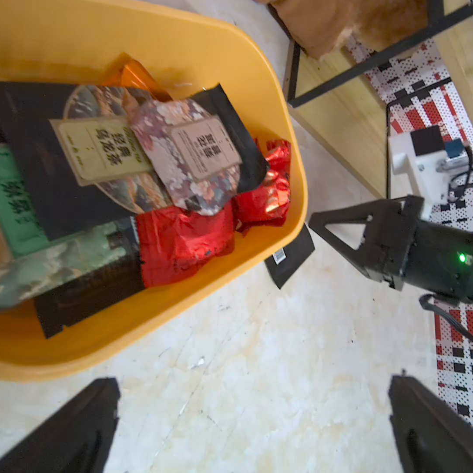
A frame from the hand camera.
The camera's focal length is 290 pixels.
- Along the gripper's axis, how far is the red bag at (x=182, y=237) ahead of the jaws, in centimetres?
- Still 10.2 centimeters.
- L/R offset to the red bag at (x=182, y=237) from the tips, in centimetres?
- Looks like 4.4 centimeters left.
